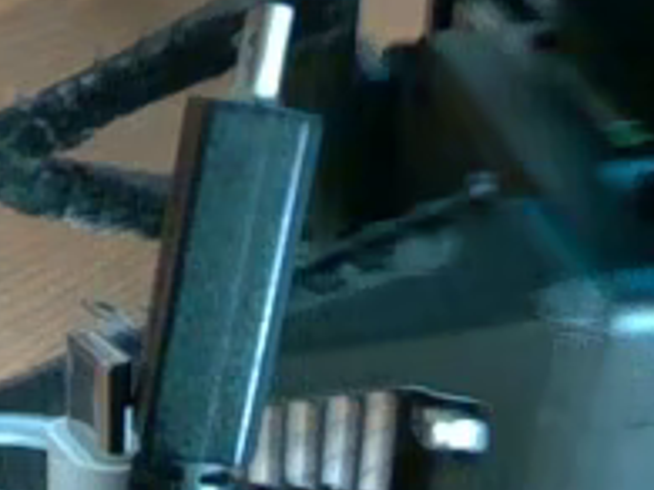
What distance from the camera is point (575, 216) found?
0.443 feet

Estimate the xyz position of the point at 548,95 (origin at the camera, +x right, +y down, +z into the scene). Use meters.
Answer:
(0.029, -0.021, 0.159)

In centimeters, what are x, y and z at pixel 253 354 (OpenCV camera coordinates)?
(-0.5, 0.8, 7.7)

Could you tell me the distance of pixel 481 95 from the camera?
15.6cm

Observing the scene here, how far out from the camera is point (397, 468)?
5.69 inches

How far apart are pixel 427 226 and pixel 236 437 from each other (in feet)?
0.204

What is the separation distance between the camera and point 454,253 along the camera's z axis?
0.131m

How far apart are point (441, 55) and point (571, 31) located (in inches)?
0.95

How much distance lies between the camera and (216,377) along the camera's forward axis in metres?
0.077

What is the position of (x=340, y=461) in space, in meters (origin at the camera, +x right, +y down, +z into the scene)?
(0.001, 0.028, 0.147)

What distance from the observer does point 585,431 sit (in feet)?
0.440

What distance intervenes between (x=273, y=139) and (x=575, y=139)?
84 millimetres

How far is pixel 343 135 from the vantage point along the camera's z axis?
20.9cm

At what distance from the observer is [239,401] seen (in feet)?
0.255

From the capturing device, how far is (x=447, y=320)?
0.415 ft
